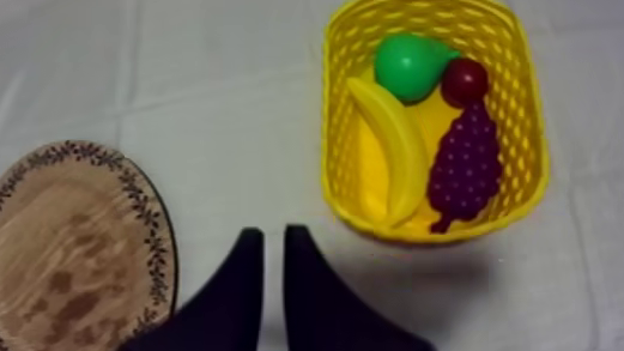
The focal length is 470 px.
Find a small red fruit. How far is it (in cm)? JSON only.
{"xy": [464, 83], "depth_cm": 42.4}
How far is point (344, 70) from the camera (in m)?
0.432
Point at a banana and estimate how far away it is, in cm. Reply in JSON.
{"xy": [391, 149], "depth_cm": 43.5}
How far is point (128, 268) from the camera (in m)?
0.448
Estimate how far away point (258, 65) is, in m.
0.513
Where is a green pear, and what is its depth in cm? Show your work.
Pixel: (410, 65)
Edge pixels: (382, 39), (438, 83)
Size in pixels = √((438 - 382)² + (83 - 39)²) = 71 px
True size ≈ 6.8 cm
Distance = focal length · true size / size in pixels = 470 · 6.8 / 71 = 45.0 cm
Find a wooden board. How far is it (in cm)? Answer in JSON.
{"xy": [67, 252], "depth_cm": 46.9}
